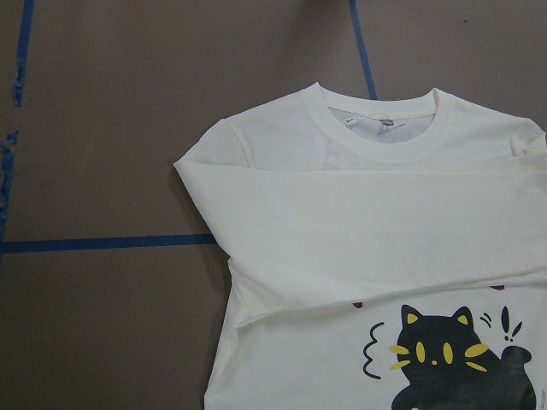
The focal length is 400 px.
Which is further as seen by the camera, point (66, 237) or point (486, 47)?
point (486, 47)

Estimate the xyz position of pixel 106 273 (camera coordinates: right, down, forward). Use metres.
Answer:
(-0.150, 0.060, 0.356)

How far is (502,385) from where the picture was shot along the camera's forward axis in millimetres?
400

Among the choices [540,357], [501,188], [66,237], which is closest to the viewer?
[66,237]

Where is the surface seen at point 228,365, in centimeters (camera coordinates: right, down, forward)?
(-4.0, 13.8, 34.8)

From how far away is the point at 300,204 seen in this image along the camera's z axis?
42.2 cm

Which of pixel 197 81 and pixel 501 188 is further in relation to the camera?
pixel 501 188

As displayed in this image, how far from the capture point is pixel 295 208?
41.9cm

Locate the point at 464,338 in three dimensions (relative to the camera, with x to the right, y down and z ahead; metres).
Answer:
(0.197, 0.136, 0.410)

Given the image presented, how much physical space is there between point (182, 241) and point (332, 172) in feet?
0.598

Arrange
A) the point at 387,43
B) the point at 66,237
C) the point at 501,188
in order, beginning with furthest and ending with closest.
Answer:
the point at 387,43
the point at 501,188
the point at 66,237

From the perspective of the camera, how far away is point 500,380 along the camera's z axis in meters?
0.402

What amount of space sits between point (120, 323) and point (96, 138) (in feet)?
0.603

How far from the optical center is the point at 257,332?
0.364 m

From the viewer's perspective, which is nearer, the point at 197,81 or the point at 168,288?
the point at 168,288

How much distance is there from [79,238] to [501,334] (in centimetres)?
43.6

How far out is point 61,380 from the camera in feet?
1.047

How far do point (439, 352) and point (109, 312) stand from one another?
318mm

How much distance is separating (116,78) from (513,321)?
1.652 ft

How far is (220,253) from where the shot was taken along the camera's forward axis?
38.8 centimetres

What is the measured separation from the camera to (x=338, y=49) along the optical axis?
520 millimetres

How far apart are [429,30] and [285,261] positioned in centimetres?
41.8

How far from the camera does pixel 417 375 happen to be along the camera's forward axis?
384 millimetres
